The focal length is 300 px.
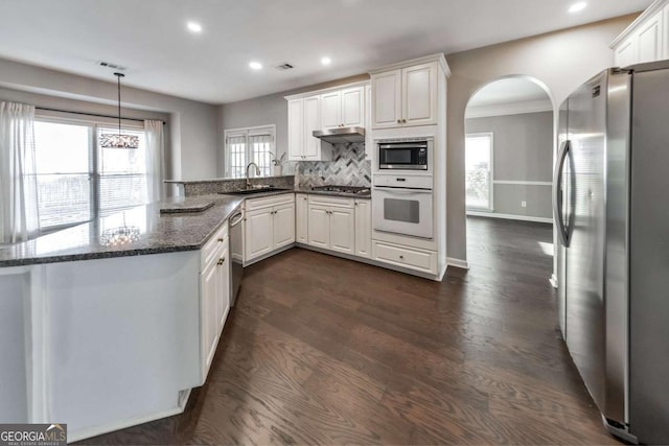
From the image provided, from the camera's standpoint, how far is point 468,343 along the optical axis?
210cm

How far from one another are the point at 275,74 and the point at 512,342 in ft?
14.8

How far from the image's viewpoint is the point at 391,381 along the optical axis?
1714 millimetres

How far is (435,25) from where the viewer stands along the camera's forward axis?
2984mm

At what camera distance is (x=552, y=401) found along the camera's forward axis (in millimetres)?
1549

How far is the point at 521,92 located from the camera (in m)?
5.69

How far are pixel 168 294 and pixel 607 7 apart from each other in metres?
4.11

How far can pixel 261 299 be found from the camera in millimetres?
2816

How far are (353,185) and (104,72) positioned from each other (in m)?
4.06

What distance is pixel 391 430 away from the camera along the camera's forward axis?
1.38m

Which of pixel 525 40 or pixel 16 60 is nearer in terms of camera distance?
pixel 525 40

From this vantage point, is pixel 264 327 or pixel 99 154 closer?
pixel 264 327

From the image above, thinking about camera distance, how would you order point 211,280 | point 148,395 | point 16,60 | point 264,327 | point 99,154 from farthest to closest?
1. point 99,154
2. point 16,60
3. point 264,327
4. point 211,280
5. point 148,395

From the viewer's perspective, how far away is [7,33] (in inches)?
124

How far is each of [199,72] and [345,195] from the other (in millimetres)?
2904

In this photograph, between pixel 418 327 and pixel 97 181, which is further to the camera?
pixel 97 181

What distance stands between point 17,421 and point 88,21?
3463mm

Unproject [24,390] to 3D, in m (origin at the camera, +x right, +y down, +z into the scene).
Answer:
(-1.29, 0.70, 1.24)

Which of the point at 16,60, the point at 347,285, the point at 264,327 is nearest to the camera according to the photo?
the point at 264,327

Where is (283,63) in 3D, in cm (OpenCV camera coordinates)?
(-69, -218, 405)

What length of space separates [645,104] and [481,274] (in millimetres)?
2541

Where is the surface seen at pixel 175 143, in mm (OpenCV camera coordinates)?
(-3252, -1621, 6059)

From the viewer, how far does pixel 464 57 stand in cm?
355
